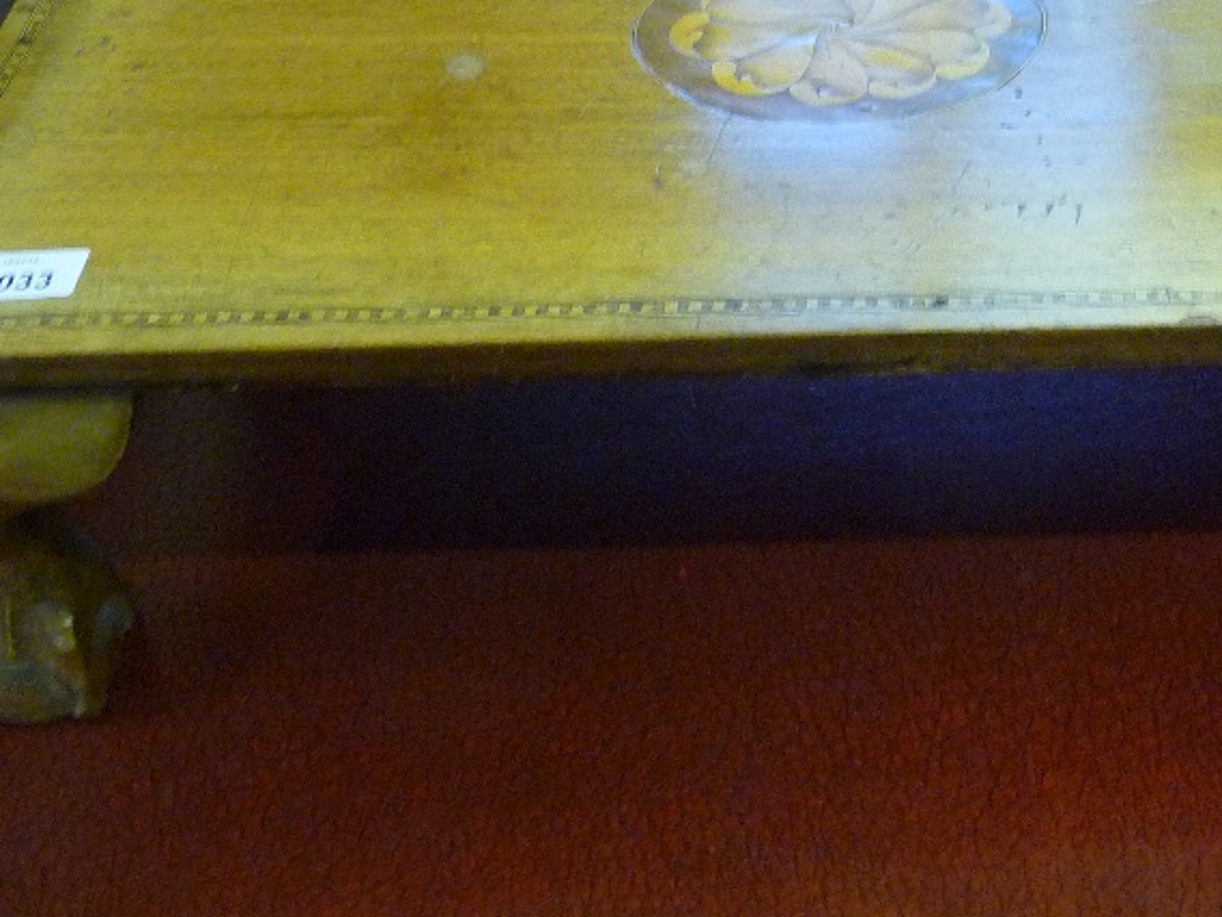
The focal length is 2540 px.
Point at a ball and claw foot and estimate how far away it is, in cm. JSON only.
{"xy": [37, 623], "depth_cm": 85.1}
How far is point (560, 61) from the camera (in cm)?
86.1
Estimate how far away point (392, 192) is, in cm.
80.6
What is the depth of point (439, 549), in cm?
94.5
